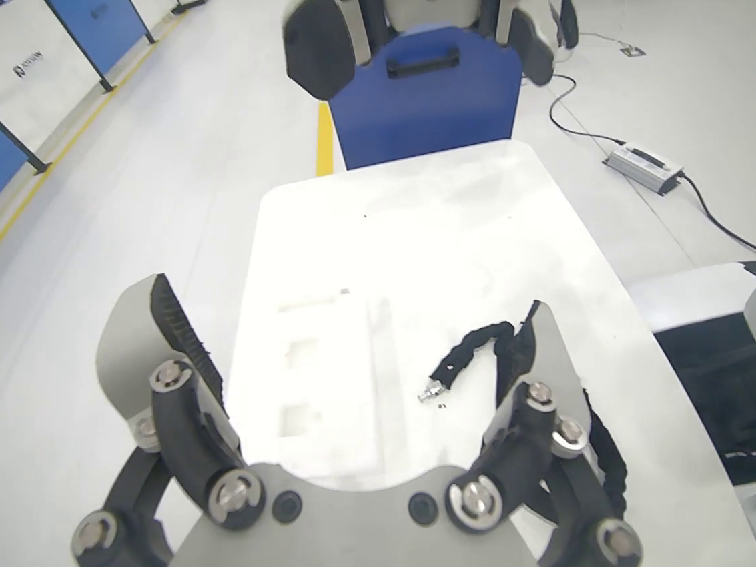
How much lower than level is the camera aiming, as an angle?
about 53°
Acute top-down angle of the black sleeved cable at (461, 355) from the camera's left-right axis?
about 36°
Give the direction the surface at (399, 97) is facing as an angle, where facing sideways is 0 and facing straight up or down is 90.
about 0°
